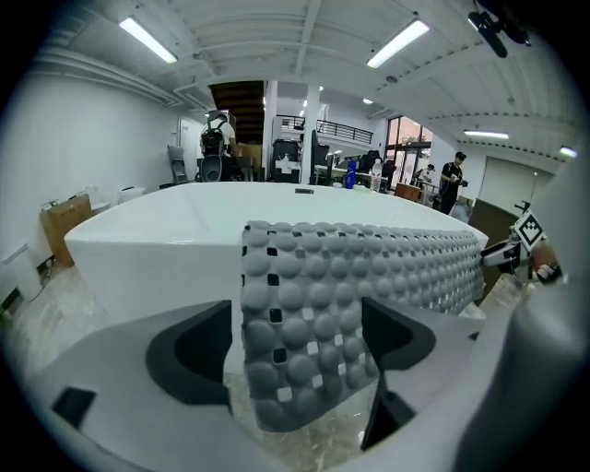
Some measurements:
I'm trying to tell which is farther from the camera, point <270, 148> or point <245, 202>. Answer: Measured from the camera, the farther of point <270, 148> and point <245, 202> is point <270, 148>.
the depth at point <307, 177>? Answer: As far as I can tell, point <307, 177> is 2.76 m from the camera.
Does point <184, 124> or point <308, 216> sit farther from the camera? Answer: Of point <184, 124> and point <308, 216>, the more distant from the viewpoint is point <184, 124>.
depth from camera for point <213, 115> Answer: The distance from the camera to point <213, 115> is 2.08 m.
Estimate the distance between the camera and point <180, 140>. Answer: In camera coordinates, point <180, 140> has a depth of 2.80 m.
